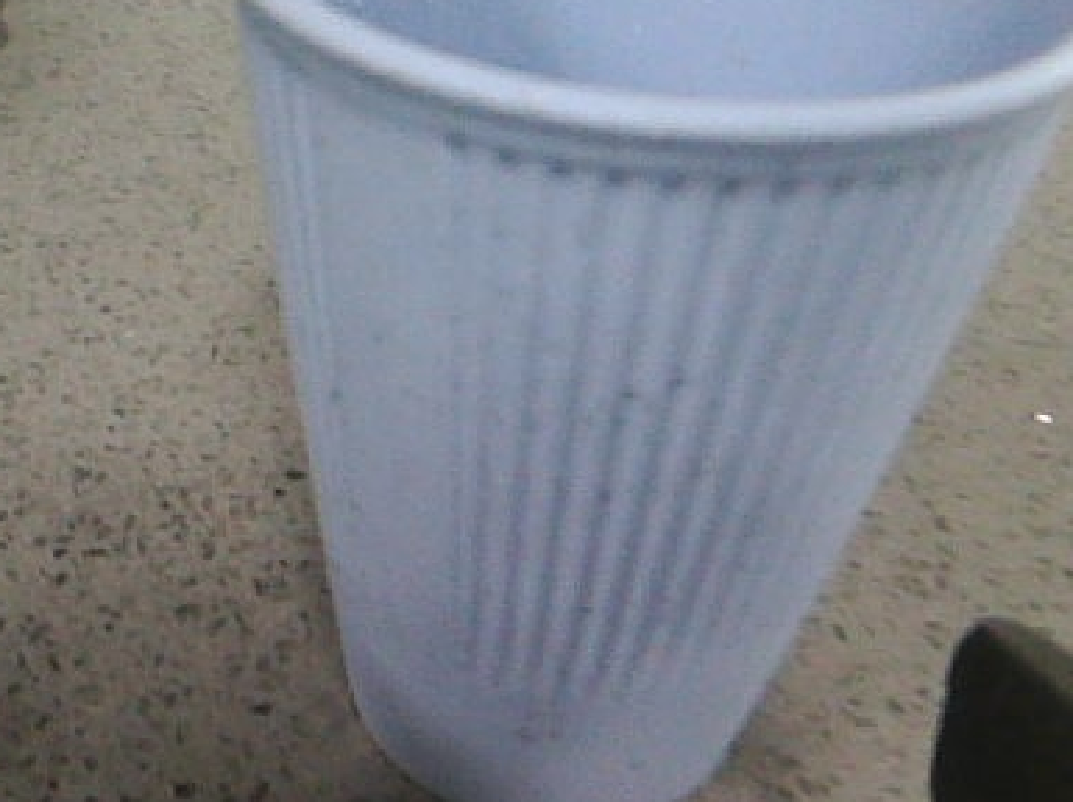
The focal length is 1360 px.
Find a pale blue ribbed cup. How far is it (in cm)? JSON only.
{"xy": [631, 62], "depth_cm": 15.1}
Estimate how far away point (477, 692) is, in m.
0.146
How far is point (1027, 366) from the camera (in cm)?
25.3
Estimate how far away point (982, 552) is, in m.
0.214
